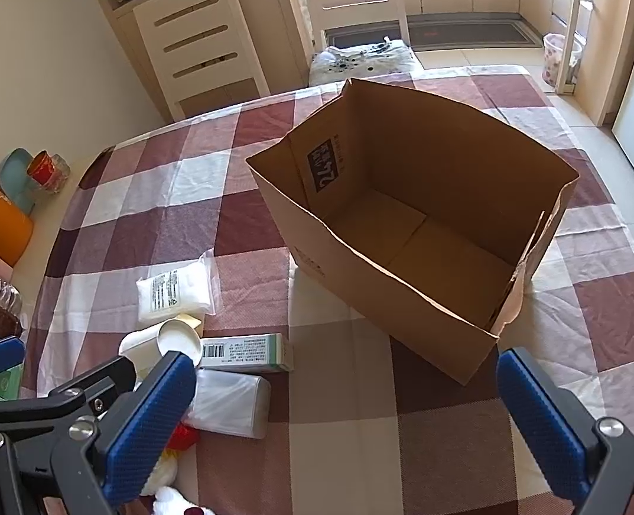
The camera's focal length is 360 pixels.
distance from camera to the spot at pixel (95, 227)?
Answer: 0.557 m
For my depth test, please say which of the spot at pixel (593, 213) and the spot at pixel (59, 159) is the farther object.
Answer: The spot at pixel (59, 159)
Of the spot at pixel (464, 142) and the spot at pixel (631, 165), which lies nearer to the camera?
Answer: The spot at pixel (464, 142)
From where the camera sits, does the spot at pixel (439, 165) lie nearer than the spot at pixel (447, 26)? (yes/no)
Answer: Yes
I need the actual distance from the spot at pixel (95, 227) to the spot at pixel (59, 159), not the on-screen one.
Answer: 0.293 m
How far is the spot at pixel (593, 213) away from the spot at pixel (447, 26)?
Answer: 2.303 m
